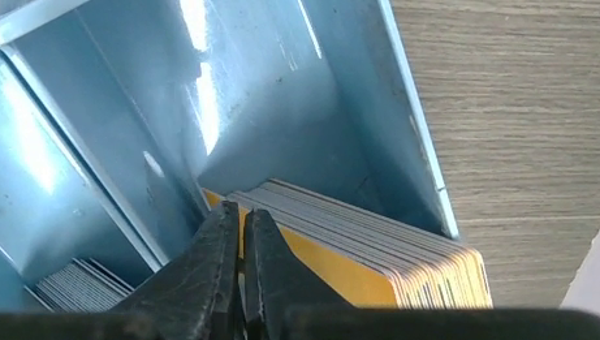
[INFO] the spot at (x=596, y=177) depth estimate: 277 mm
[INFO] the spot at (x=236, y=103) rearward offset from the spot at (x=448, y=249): 39 mm
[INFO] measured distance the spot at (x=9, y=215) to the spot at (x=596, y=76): 241 mm
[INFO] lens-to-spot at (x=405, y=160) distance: 171 mm
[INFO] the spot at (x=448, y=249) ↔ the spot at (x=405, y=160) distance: 28 mm
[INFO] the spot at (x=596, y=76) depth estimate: 245 mm
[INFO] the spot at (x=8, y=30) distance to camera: 97 mm
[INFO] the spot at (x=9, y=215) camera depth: 197 mm
